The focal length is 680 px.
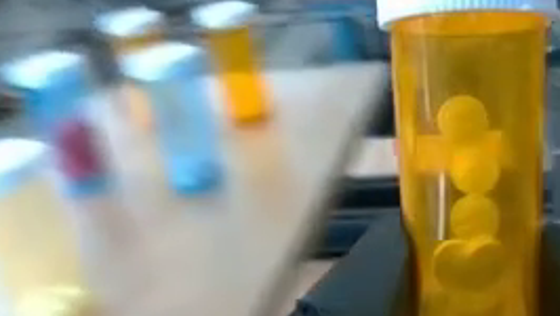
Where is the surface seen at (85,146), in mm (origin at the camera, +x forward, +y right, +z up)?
(337, -86, 6)

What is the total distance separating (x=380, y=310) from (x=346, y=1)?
4.621ft

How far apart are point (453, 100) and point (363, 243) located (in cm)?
2.3

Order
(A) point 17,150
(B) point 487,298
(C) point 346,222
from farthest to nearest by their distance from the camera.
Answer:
(C) point 346,222, (A) point 17,150, (B) point 487,298

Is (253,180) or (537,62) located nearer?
(537,62)

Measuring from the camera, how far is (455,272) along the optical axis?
0.303 ft

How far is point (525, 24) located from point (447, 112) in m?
0.016

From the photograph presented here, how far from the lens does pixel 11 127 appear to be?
3.348 metres

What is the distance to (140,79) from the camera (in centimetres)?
30.0

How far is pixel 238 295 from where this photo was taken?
23.6 cm

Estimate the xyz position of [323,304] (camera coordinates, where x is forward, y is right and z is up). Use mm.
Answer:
(76, 5, -16)

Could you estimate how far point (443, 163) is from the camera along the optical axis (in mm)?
92

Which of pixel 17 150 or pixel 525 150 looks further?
pixel 17 150

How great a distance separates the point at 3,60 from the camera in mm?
4145

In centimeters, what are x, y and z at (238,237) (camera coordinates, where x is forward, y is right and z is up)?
(27.0, -1.4, -3.0)

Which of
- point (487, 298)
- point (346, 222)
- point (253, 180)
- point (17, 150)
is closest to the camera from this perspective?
point (487, 298)

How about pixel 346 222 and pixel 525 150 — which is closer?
pixel 525 150

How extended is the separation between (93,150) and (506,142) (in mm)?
274

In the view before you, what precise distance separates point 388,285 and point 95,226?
9.54 inches

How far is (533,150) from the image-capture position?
9.3cm

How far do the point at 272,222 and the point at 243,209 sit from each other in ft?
0.067

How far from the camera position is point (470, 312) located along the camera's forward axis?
0.092m

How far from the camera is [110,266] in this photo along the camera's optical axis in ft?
0.894
